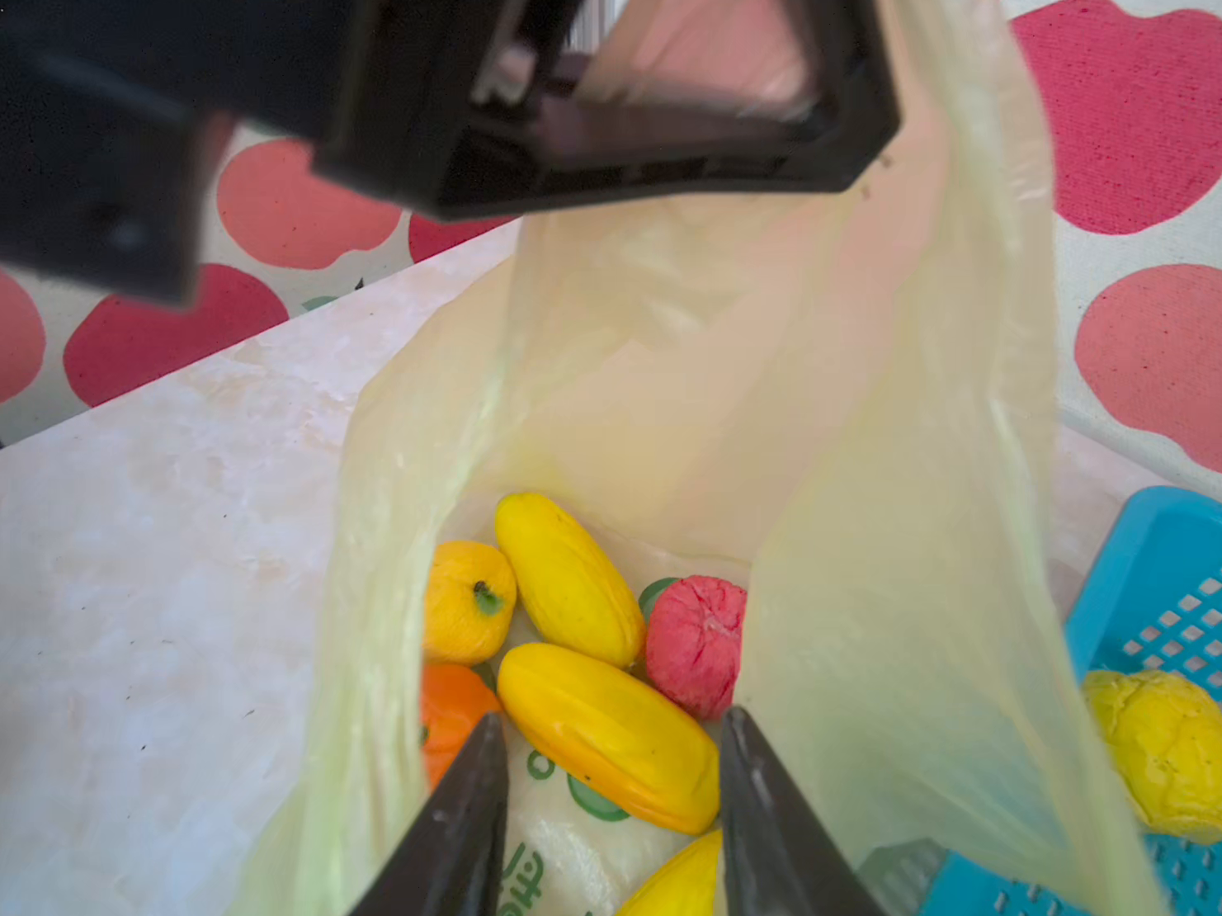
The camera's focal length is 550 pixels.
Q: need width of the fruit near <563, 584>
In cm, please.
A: 5.4 cm.
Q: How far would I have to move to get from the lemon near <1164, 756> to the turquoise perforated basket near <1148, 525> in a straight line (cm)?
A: 9.8 cm.
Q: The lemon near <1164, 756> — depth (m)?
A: 0.247 m.
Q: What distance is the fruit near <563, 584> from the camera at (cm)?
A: 31.3 cm.
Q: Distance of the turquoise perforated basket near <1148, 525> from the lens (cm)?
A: 27.6 cm.
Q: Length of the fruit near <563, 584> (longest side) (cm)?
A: 11.7 cm.
